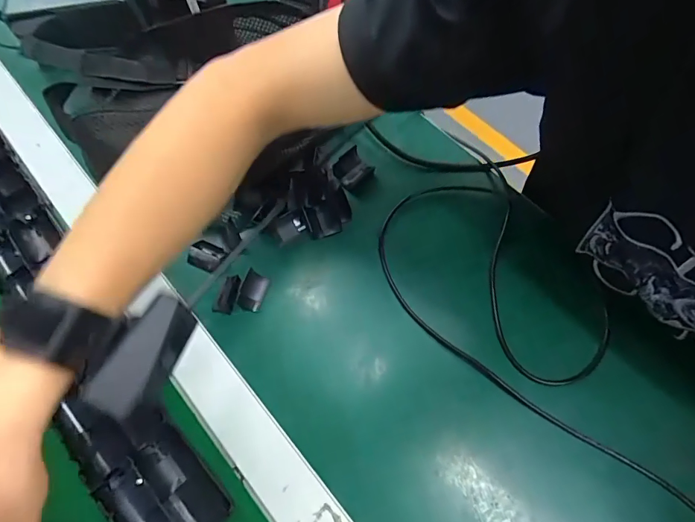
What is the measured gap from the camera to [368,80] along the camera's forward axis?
0.247m

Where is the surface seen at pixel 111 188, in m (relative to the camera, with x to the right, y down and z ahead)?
(-0.137, -0.042, 0.243)

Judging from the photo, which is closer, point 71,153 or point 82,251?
point 82,251

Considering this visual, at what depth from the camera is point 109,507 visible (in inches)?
11.44

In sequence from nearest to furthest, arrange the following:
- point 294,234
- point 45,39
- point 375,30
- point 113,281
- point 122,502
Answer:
point 375,30 < point 113,281 < point 122,502 < point 294,234 < point 45,39

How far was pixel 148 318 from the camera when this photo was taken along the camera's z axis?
0.789 feet

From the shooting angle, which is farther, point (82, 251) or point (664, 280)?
point (664, 280)

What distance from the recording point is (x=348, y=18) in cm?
24.4

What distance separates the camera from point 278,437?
0.321 metres

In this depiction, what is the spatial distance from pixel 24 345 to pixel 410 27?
10.28 inches

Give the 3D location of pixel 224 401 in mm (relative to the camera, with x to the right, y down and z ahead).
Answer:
(-99, 113, 338)

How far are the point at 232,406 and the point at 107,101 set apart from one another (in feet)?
1.121

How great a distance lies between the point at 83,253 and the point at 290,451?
0.656ft

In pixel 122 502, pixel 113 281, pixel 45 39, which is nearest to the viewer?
pixel 113 281

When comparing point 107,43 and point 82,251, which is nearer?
point 82,251

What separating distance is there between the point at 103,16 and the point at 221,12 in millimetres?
135

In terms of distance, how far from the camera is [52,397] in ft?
0.726

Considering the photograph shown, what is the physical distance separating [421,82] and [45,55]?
415mm

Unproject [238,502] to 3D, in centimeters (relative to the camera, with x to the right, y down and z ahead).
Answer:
(-8.6, 19.1, 33.1)

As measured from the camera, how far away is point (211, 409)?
1.108 ft

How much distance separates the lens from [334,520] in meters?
0.300

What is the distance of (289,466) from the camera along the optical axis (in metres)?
0.314

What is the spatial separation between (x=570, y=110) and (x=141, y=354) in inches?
13.17
